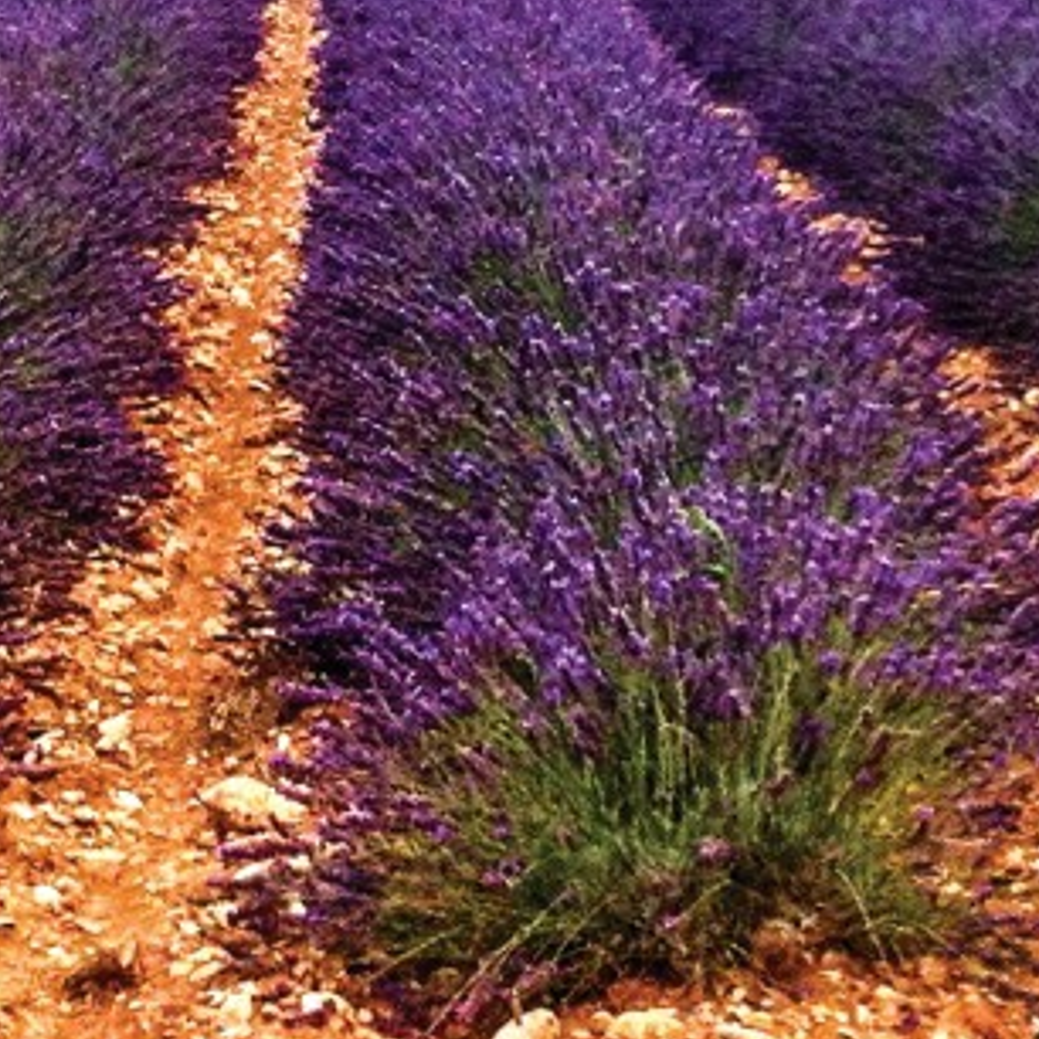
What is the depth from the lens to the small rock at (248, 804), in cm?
314.6
